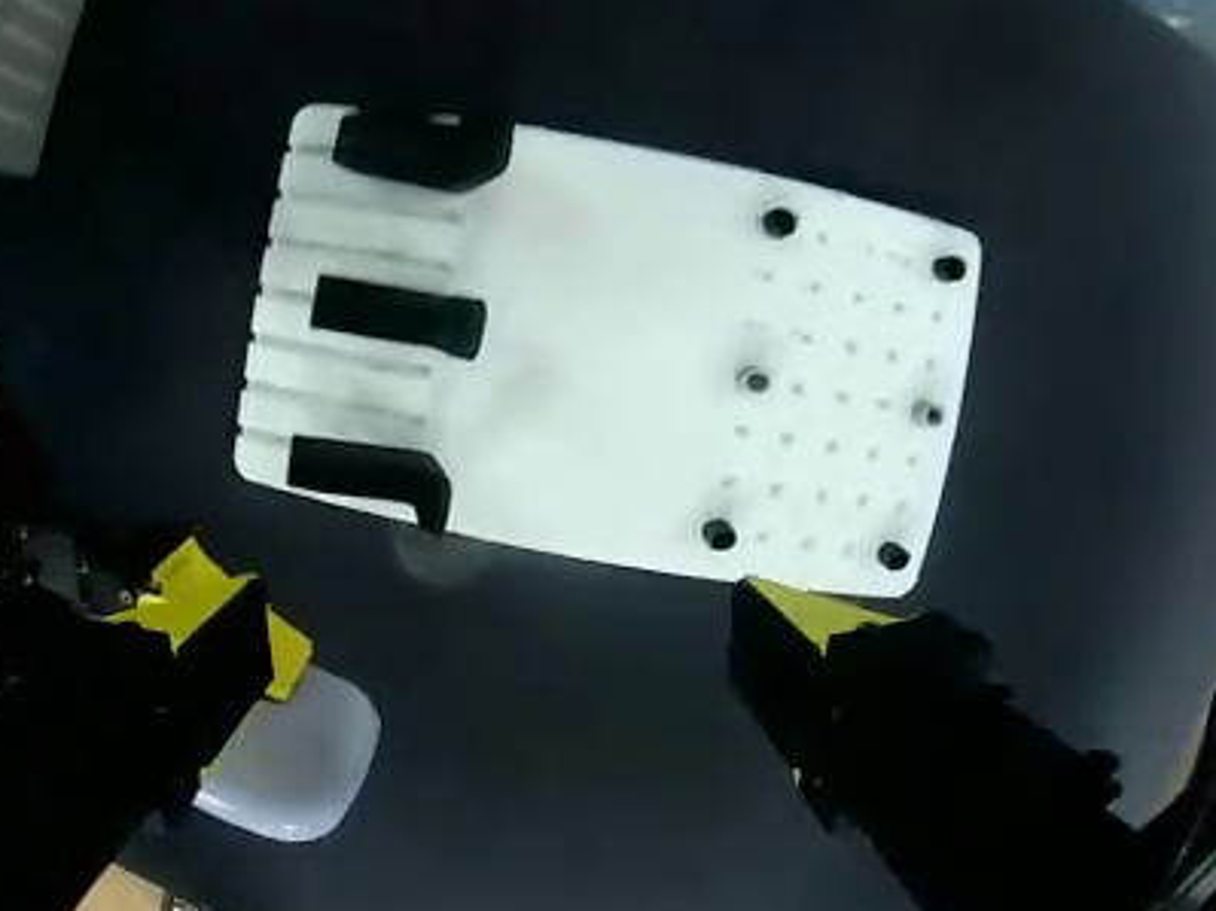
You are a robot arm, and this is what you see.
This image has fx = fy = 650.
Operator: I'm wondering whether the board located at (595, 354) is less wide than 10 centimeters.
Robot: Nope
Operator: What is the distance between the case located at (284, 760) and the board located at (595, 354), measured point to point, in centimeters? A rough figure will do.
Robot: Approx. 18 centimeters
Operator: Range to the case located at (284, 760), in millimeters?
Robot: Approx. 99 millimeters
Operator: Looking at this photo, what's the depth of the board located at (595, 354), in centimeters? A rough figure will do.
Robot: Approx. 24 centimeters
